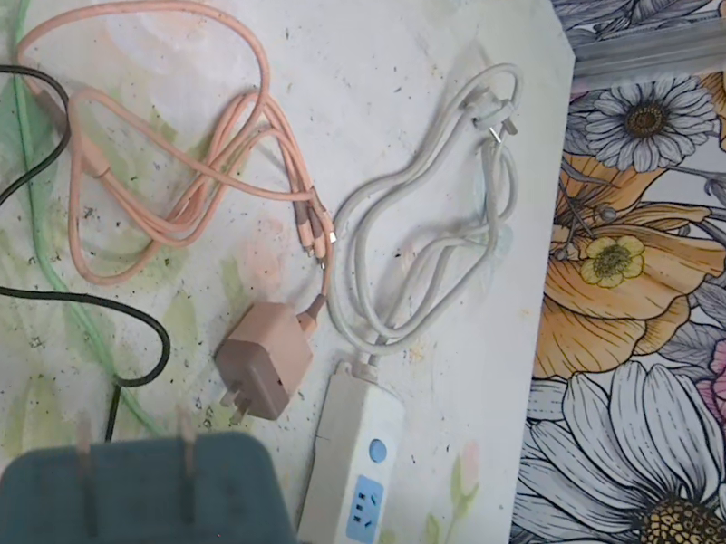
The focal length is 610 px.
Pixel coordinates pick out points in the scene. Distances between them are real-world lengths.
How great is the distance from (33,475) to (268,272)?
287mm

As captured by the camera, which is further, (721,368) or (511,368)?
(721,368)

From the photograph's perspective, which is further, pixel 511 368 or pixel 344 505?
pixel 511 368

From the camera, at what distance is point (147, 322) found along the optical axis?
27.7 cm

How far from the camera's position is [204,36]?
30.6cm

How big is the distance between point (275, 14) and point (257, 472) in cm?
32.0

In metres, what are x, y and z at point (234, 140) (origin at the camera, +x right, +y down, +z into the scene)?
(-0.069, -0.066, 0.324)

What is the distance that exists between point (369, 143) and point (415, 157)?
68mm

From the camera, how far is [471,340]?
0.607 metres

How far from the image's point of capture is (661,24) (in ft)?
2.817

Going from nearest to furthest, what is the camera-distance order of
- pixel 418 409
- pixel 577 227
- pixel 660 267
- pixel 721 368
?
pixel 418 409 < pixel 721 368 < pixel 660 267 < pixel 577 227

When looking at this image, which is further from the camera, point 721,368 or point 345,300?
point 721,368

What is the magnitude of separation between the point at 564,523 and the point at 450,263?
1.194 feet

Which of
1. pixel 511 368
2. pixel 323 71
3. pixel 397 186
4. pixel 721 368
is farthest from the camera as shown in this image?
pixel 721 368

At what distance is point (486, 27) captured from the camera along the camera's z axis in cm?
62.1

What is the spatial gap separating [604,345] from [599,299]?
5.1 cm

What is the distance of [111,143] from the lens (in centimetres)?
25.7

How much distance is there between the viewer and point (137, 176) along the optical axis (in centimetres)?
27.0

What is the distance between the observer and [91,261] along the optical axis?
0.250 m

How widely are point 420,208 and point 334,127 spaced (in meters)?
0.125

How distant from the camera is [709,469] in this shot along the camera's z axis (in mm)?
730

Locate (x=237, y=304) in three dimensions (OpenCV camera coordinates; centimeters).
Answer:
(-6.9, 1.7, 33.7)

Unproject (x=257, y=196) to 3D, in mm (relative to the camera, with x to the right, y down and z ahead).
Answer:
(-60, -40, 348)
